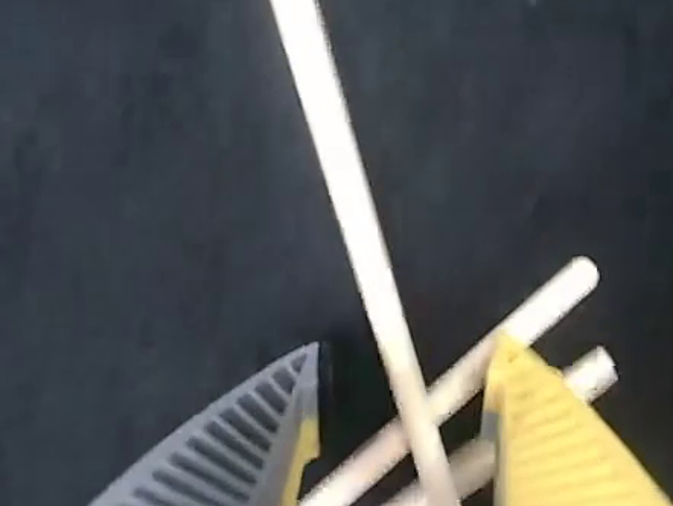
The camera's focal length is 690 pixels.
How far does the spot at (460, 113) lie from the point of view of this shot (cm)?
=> 10.7cm.
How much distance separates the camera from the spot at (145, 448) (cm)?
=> 12.5cm.
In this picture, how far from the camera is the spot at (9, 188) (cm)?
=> 11.1cm.
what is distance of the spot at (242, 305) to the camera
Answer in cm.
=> 11.7cm.
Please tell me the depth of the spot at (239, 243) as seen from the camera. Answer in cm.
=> 11.4cm.
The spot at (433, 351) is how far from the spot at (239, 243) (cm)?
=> 3.8cm.
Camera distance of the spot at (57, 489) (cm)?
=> 12.7cm.
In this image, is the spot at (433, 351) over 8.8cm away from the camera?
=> Yes.
